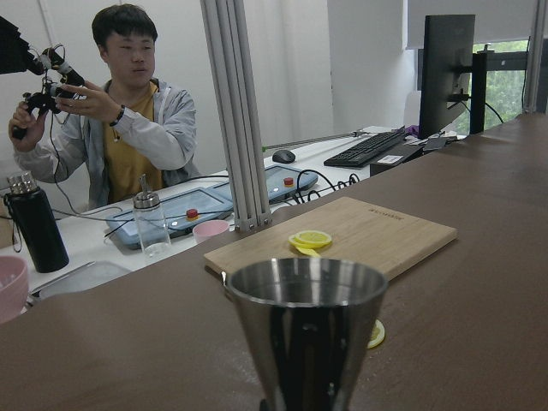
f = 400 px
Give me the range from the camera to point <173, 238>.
Looks like 97.0 centimeters.
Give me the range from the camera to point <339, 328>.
Looks like 12.3 centimeters.
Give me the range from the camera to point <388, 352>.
Looks like 42.3 centimeters.
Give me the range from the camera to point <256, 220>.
Looks like 73.0 centimeters.
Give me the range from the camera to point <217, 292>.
Looks like 56.1 centimeters.
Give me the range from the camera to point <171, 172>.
Looks like 147.3 centimeters.
